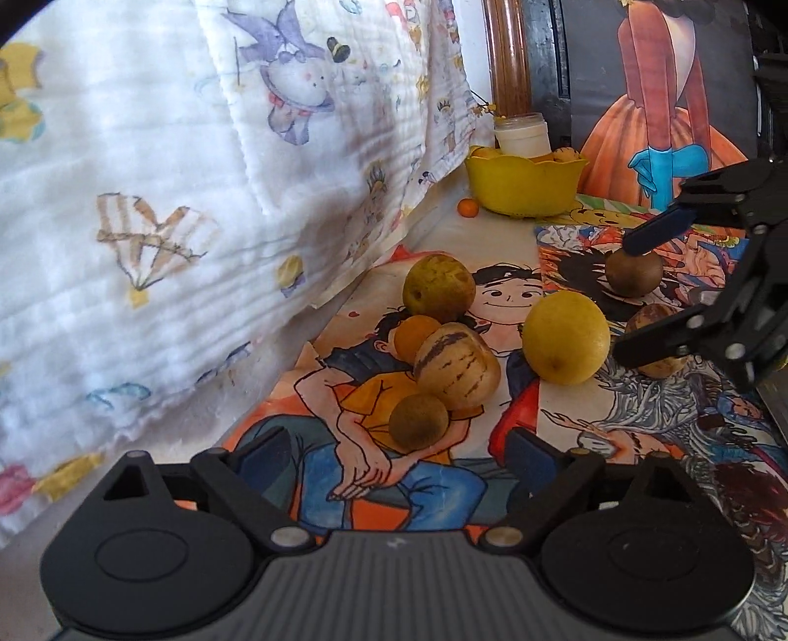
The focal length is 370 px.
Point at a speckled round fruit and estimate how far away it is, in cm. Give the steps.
Position in the image: (439, 288)
Edge pixels: (406, 277), (474, 298)
Apparent size = sqrt((474 - 406)^2 + (298 - 277)^2) = 71 px
Real size ≈ 5.2 cm
Depth = focal length * real size / apparent size = 370 * 5.2 / 71 = 27.1 cm
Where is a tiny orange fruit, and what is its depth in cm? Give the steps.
Position in the image: (414, 330)
Edge pixels: (398, 355), (426, 316)
Apparent size = sqrt((426 - 398)^2 + (355 - 316)^2) = 48 px
Real size ≈ 3.1 cm
Depth = focal length * real size / apparent size = 370 * 3.1 / 48 = 23.9 cm
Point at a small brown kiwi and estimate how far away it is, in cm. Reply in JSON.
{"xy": [633, 276], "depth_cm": 28.0}
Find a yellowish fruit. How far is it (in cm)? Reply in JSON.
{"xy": [565, 330], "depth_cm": 19.0}
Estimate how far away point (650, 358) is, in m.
0.137
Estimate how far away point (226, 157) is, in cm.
9.7
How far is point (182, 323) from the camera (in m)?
0.101
